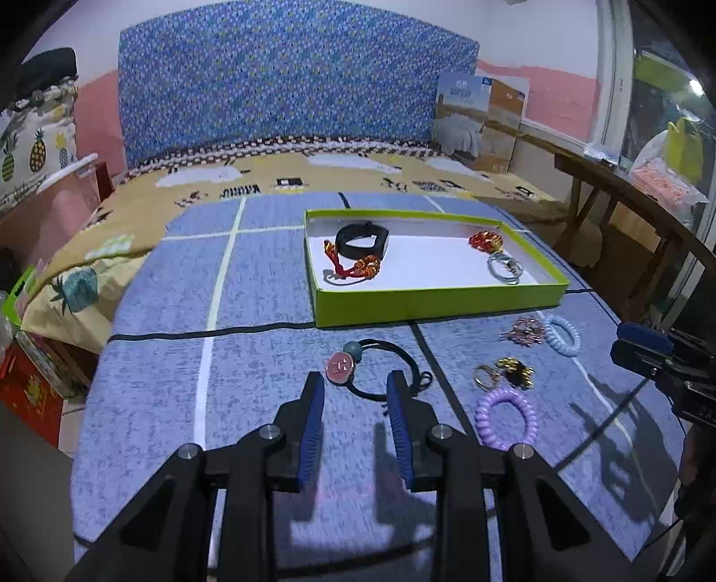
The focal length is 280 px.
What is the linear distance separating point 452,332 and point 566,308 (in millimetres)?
185

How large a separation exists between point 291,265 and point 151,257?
177 millimetres

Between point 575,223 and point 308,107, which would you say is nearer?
point 575,223

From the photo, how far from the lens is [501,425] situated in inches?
6.03

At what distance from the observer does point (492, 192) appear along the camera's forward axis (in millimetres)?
875

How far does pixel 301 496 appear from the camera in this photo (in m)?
0.114

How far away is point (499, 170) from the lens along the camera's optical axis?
47.10 inches

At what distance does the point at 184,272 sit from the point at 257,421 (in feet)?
0.596

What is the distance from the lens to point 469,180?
0.946 metres

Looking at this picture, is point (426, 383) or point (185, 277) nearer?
point (426, 383)

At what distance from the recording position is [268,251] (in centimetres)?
28.1

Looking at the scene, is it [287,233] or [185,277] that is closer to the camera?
[185,277]

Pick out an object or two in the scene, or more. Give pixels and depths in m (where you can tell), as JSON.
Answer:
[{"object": "wooden table", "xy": [626, 189]}, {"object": "pink charm", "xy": [339, 367], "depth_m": 0.172}]

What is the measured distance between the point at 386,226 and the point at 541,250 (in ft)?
0.905

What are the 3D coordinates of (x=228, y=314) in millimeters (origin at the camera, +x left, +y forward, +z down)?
(101, 205, 6)

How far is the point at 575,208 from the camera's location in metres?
0.642

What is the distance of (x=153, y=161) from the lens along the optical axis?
35.83 inches

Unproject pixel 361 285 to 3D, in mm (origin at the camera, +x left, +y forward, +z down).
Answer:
(-6, 246, -20)
